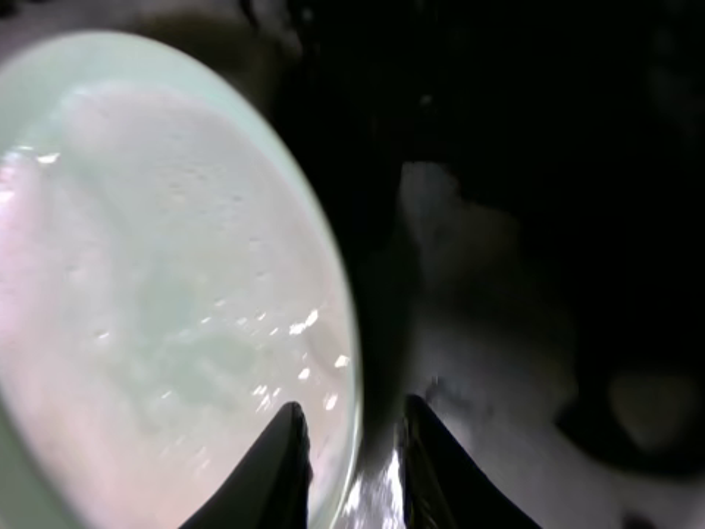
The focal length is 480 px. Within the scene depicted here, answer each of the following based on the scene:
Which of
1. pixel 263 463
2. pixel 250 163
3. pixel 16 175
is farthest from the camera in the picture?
pixel 16 175

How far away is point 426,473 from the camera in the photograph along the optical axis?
0.218ft

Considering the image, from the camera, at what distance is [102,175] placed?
0.16 m

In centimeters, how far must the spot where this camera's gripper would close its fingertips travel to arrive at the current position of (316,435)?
4.3

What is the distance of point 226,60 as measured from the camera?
0.443ft

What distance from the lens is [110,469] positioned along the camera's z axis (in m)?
0.17

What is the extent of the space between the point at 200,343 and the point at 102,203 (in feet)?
0.20

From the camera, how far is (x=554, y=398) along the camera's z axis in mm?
110

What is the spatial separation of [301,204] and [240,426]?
0.07m

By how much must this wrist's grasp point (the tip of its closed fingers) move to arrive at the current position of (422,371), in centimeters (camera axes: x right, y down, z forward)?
(2.0, -0.7, 2.7)

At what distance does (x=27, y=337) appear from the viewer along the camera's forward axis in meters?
0.18

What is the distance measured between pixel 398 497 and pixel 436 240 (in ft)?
0.23

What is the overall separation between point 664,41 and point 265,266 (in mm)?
106

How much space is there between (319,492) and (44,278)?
12.7cm

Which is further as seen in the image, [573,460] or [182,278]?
[182,278]

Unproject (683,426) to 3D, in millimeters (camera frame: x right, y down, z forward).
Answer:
(69, 34, 100)

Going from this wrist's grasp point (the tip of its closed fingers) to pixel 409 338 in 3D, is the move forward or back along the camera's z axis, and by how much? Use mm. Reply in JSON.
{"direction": "forward", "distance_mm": 27}

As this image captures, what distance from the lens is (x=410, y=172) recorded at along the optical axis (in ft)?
0.39

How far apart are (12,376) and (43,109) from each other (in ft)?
0.35

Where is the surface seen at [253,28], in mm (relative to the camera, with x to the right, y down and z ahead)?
(-27, -65, 131)

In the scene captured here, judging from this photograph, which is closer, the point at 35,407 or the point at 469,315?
the point at 469,315

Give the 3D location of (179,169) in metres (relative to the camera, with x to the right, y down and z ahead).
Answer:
(-0.053, -0.029, 0.144)

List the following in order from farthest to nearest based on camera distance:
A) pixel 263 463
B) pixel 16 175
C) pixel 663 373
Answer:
1. pixel 16 175
2. pixel 663 373
3. pixel 263 463

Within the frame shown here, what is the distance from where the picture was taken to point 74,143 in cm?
16.1

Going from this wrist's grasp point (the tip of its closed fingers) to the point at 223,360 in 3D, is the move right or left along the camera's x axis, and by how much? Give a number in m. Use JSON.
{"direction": "left", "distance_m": 0.037}

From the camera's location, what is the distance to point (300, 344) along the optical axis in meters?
0.13
